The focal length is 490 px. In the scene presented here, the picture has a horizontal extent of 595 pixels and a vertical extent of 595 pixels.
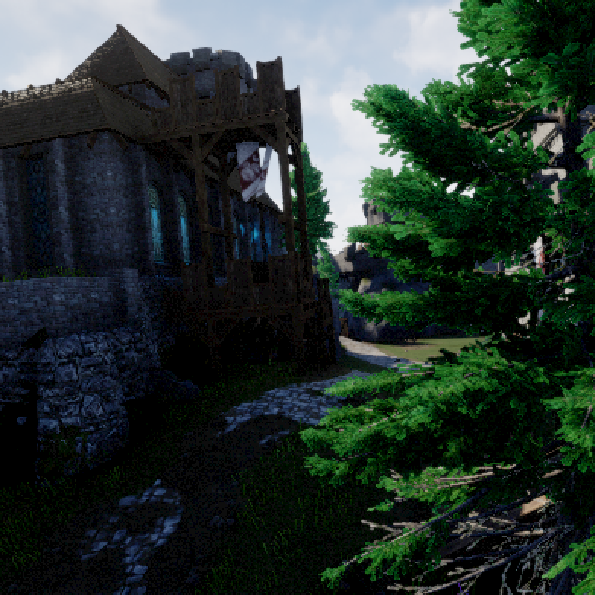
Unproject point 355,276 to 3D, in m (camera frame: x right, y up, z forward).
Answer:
(7.38, 2.71, 62.29)

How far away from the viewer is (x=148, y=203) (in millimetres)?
22114

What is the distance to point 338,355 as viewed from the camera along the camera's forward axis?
142 ft

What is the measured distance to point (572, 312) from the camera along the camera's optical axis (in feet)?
11.8

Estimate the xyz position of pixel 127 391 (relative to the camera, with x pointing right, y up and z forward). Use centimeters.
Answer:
(-591, -327, 1687)

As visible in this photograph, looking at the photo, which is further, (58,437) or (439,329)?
(439,329)

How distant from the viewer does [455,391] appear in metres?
3.35

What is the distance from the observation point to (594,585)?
287cm

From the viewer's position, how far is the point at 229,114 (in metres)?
20.8

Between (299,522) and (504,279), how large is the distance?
7695 mm

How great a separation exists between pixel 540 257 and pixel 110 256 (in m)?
16.1

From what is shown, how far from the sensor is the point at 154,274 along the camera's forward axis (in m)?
22.1

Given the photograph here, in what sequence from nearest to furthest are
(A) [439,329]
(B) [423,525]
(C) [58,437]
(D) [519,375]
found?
1. (D) [519,375]
2. (B) [423,525]
3. (C) [58,437]
4. (A) [439,329]

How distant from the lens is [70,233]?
66.2 ft

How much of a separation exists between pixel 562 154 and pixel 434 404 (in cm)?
316

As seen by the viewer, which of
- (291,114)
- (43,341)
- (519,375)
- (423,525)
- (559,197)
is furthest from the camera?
(559,197)

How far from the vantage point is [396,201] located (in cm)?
365

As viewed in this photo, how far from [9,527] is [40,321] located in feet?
20.1

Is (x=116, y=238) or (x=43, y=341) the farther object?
(x=116, y=238)

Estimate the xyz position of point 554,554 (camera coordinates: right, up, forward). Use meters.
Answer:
(2.68, -2.68, 5.05)

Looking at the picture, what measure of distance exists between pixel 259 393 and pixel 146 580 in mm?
8012

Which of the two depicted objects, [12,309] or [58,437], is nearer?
[58,437]

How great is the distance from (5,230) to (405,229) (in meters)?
21.4
